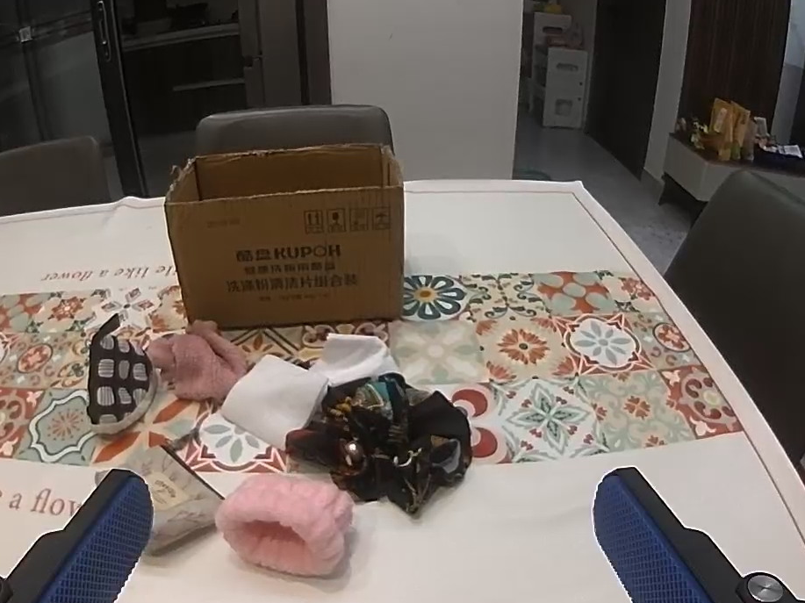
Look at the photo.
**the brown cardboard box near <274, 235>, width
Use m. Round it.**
0.23 m

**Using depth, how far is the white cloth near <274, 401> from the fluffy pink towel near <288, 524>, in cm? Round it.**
15 cm

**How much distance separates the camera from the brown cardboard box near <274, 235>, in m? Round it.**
0.50 m

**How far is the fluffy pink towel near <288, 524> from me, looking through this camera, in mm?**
321 mm

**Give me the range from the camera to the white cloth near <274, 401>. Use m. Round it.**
0.45 m

